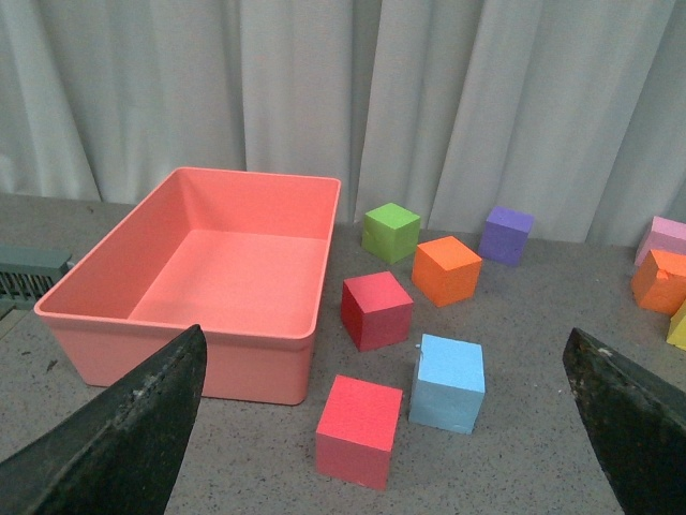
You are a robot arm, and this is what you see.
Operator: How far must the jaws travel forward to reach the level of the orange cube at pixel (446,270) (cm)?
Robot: 37.4cm
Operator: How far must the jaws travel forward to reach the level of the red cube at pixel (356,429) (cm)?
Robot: 14.7cm
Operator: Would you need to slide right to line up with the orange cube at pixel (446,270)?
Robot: yes
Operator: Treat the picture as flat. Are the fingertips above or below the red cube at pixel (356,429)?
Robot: above
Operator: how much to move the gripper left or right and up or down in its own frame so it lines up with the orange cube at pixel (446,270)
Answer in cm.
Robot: right 11.9cm and down 20.5cm
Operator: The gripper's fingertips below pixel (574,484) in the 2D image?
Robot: no
